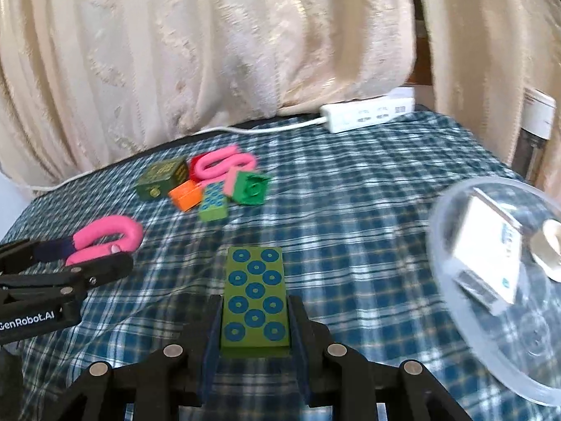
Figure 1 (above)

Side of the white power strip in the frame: right.
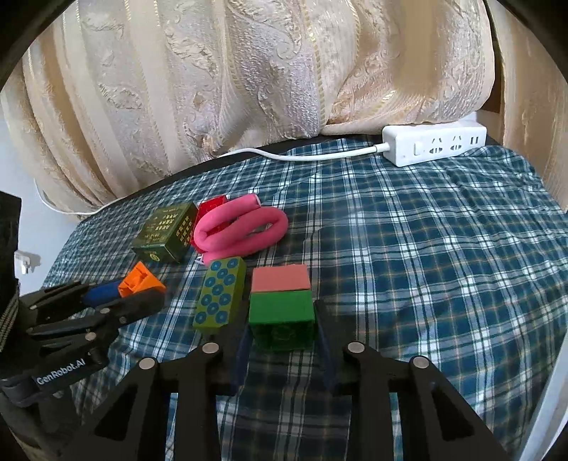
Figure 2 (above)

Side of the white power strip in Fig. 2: right.
